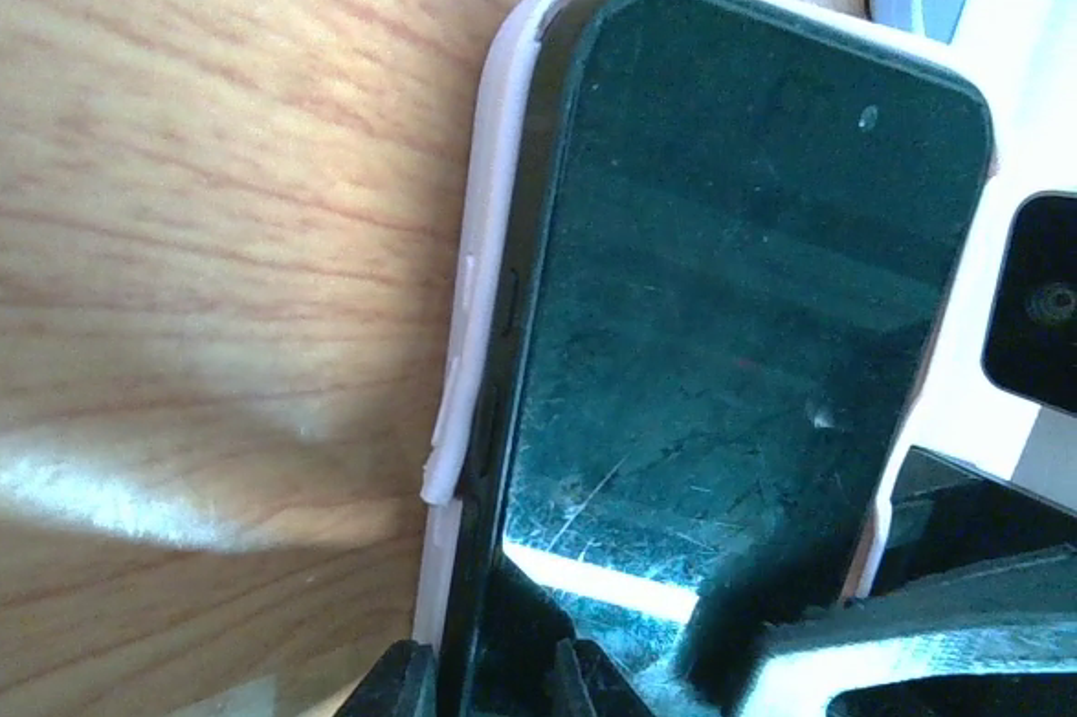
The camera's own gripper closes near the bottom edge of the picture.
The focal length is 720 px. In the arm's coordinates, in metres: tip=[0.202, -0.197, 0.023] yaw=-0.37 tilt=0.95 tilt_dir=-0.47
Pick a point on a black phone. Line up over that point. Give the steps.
Black phone: pixel (749, 182)
Spot straight below the gripper: (494, 684)
Offset right in the image ≈ 0.037 m
Offset up in the image ≈ 0.060 m
Image right, in the arm's axes = (cos(yaw), sin(yaw)) = (cos(-0.37), sin(-0.37)) = (0.932, -0.362)
Image up, in the arm's axes = (-sin(yaw), cos(yaw)) = (0.362, 0.932)
Move = offset right × image right + offset up × image up = 0.037 × (0.932, -0.362) + 0.060 × (0.362, 0.932) = (0.056, 0.043) m
Target = tip + move = (0.202, -0.197) + (0.056, 0.043) = (0.258, -0.154) m
Distance to move = √(0.056² + 0.043²) = 0.071 m
Lined up to begin with (within 0.02 m)? 0.071 ≥ 0.02, so no
